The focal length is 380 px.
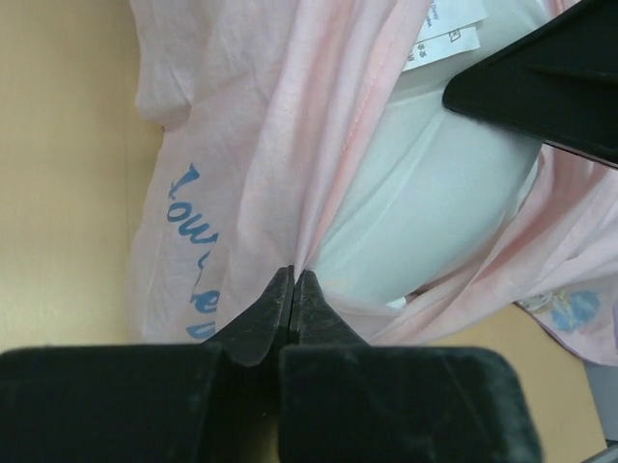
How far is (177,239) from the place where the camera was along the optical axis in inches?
8.83

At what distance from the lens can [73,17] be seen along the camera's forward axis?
13.42 inches

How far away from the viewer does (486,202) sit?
181mm

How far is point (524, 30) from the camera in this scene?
6.28 inches

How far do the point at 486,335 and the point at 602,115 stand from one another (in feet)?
1.334

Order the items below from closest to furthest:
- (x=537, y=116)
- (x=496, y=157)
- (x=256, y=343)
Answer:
(x=256, y=343) → (x=537, y=116) → (x=496, y=157)

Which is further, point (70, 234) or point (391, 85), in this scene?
point (70, 234)

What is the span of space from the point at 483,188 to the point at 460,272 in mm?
53

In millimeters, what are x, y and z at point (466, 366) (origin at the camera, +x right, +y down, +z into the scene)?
(14, 11, 33)

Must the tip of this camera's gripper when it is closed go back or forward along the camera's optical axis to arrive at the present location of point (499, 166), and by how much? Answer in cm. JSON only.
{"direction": "forward", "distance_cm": 2.7}

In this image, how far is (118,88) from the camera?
1.125 feet

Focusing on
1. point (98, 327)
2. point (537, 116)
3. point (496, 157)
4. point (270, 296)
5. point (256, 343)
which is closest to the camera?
point (256, 343)

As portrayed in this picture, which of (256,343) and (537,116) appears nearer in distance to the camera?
(256,343)

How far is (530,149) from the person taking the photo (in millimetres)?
176

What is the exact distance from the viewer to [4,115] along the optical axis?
296mm

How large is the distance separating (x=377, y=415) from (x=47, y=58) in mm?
408

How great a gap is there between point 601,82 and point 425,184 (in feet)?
0.234

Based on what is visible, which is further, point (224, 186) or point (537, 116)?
point (224, 186)

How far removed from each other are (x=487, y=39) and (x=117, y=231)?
293 mm

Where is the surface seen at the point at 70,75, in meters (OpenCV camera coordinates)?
(-0.211, -0.141, 0.326)

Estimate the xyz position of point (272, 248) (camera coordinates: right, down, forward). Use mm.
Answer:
(-17, 5, 164)

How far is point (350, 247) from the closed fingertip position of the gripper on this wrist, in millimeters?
31

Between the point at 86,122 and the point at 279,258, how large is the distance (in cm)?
26.4

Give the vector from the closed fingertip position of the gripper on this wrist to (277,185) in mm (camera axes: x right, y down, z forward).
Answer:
(-8, -38, 9)

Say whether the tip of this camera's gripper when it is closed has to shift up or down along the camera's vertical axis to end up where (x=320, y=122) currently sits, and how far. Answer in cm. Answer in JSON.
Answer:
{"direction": "up", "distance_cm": 6.2}

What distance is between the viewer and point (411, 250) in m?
0.179

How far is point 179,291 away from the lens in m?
0.226
